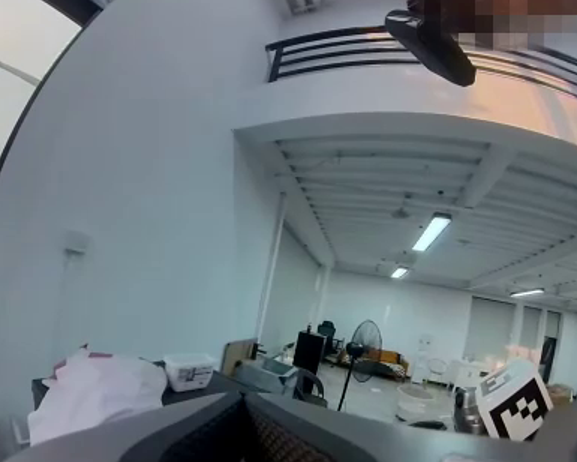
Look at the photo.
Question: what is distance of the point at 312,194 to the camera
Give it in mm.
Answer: The distance between the lens and the point at 312,194 is 3088 mm.

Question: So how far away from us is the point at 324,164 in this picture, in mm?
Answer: In camera coordinates, the point at 324,164 has a depth of 2427 mm.

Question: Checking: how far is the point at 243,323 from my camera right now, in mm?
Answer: In camera coordinates, the point at 243,323 has a depth of 1980 mm.

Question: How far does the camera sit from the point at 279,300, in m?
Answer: The estimated depth of the point at 279,300 from the camera is 3.335 m.

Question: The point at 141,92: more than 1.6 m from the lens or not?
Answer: No

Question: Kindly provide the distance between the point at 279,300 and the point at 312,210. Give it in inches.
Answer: Between the point at 279,300 and the point at 312,210, the distance is 58.0 in.

